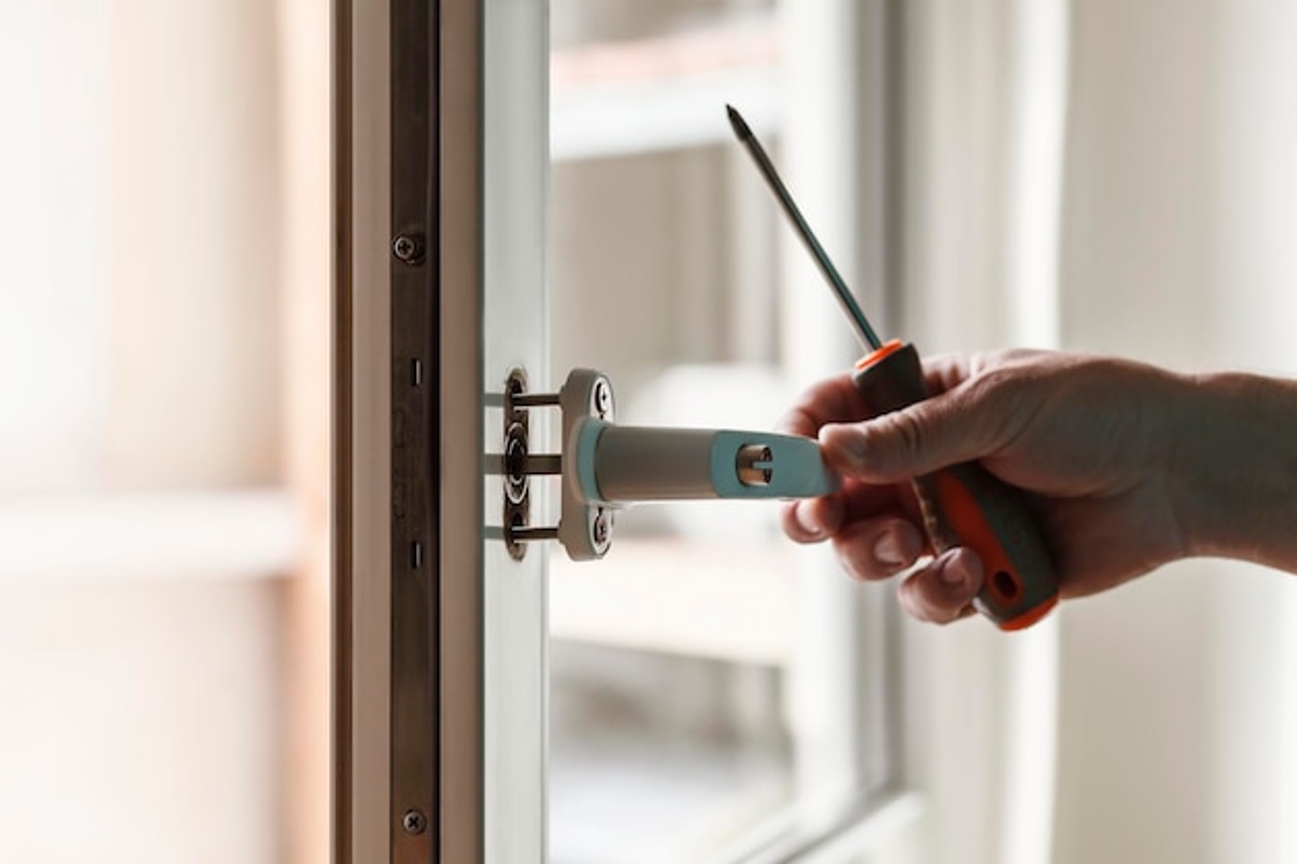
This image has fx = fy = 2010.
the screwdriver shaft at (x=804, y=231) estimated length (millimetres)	101
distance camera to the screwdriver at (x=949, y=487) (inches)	29.1
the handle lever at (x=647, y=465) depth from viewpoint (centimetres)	57.8
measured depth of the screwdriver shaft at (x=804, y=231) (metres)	0.681
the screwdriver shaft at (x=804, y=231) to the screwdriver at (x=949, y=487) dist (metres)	0.122
